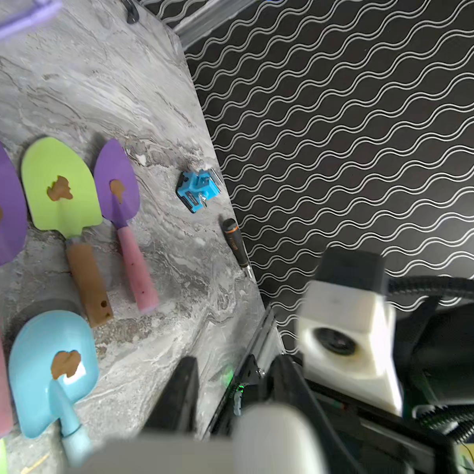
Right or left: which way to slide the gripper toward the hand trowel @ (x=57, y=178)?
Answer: left
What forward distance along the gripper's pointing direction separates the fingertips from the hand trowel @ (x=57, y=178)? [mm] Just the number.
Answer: 214
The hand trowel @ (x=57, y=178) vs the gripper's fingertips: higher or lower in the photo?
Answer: higher
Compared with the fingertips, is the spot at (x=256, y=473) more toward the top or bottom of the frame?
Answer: bottom
